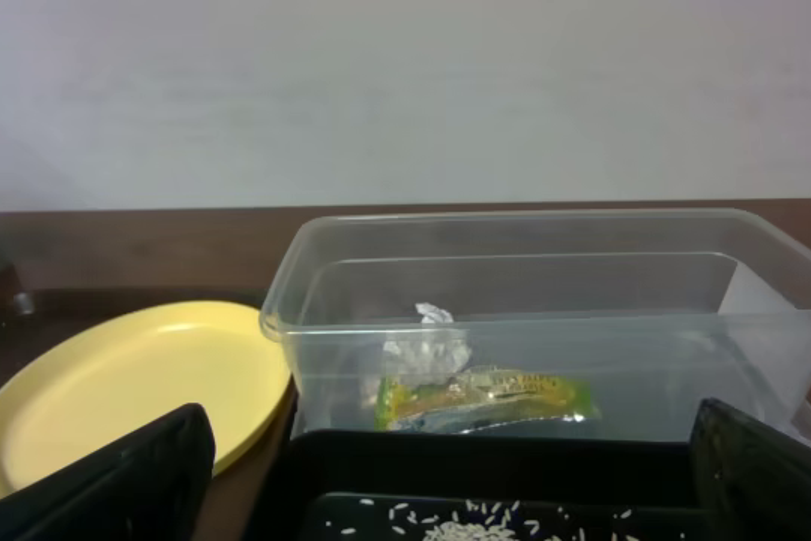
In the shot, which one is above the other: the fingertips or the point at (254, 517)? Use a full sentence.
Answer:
The fingertips appear above the point at (254, 517) in the shot.
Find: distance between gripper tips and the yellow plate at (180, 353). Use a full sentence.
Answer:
From the fingertips, the distance to the yellow plate comes to 33.9 cm.
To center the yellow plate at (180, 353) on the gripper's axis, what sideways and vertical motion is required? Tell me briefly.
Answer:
The gripper should go 20.0 cm left and 14.1 cm down.
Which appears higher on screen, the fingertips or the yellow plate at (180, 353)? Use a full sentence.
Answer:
In the picture, the yellow plate at (180, 353) appears higher than the fingertips.
